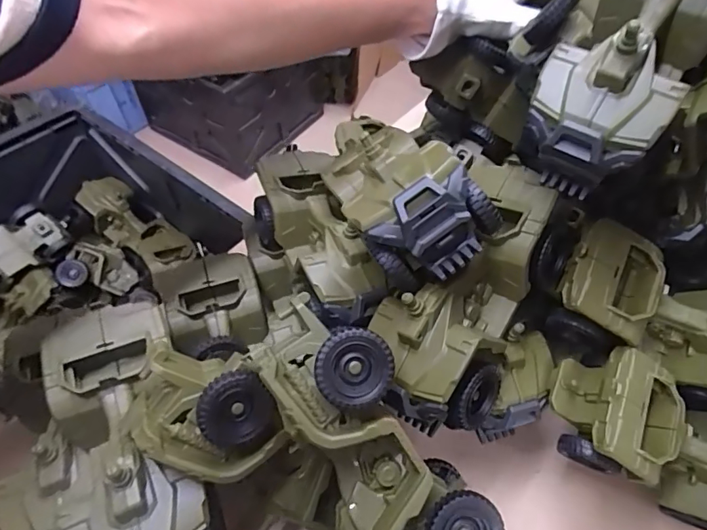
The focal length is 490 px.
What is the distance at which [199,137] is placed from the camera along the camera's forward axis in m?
1.538

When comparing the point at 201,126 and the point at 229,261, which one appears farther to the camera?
the point at 201,126

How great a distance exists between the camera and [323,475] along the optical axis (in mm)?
338

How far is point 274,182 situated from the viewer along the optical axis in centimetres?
42.0

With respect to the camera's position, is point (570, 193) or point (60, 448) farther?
point (60, 448)

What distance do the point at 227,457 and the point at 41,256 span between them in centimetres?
61.2

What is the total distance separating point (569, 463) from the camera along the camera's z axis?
1.364 ft

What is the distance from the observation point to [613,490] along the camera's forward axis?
40.4 centimetres

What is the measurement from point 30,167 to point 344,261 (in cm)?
60.7

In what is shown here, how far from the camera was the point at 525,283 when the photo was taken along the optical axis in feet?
1.045

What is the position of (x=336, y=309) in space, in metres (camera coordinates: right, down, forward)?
(-0.011, 0.032, 0.358)

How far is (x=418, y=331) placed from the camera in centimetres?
30.1

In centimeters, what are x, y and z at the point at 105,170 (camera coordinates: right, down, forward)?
(-39.9, -15.5, 82.4)

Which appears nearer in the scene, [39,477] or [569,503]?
[39,477]

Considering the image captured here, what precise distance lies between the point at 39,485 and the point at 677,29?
50.6 cm

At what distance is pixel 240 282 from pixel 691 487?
0.398 metres

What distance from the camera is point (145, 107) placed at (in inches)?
61.12

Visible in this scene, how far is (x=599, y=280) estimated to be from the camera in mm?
325

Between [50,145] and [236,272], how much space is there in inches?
19.04

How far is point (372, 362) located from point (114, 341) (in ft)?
0.647

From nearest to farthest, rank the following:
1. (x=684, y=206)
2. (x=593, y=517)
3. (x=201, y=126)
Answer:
(x=684, y=206), (x=593, y=517), (x=201, y=126)

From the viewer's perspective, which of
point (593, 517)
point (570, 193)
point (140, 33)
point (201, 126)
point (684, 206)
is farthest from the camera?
point (201, 126)

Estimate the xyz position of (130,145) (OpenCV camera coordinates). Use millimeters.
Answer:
(-312, -169, 710)
